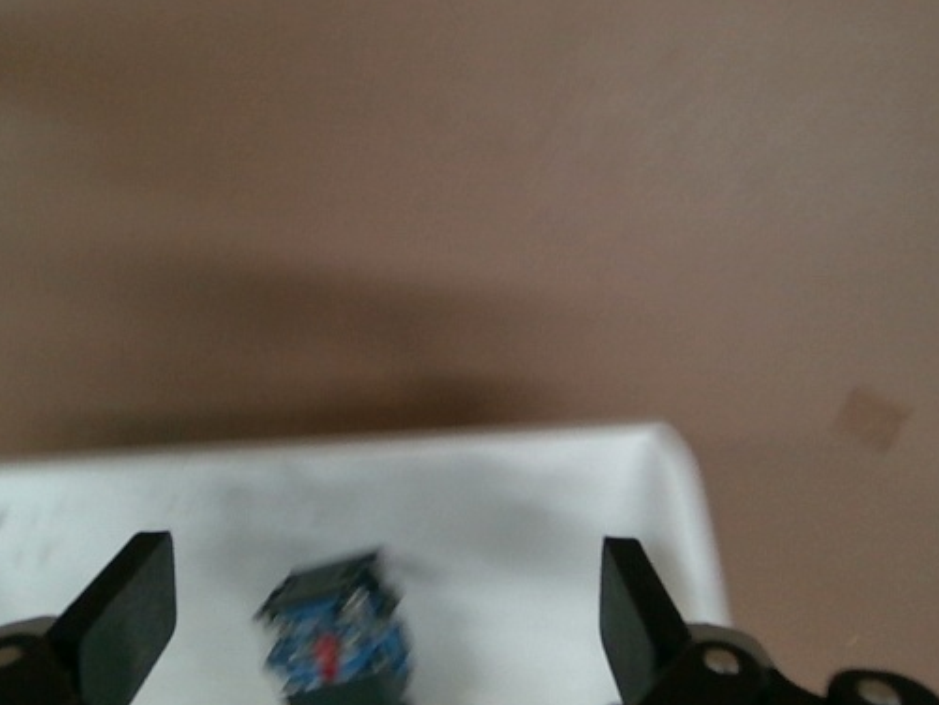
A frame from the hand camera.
Which direction and how far sideways to align the fingertips with the drawer at pixel (548, 529)? Reply in plain English. Answer: The off-center distance of the drawer at pixel (548, 529) from the gripper centerline is 4.7 cm to the right.
Is the robot's tool lined up with the red button at pixel (328, 655), allowing 4 cm of error? Answer yes or no. Answer: No.
How far in front of the tool tip does the drawer at pixel (548, 529) sit along the tool axis, ignoring sideways offset? Reply in plain English. Answer: The drawer at pixel (548, 529) lies ahead of the gripper tips, along the gripper axis, by 7.3 cm.
would 13 cm of forward travel leave the gripper short of the red button at pixel (328, 655)
Answer yes or no. Answer: No.
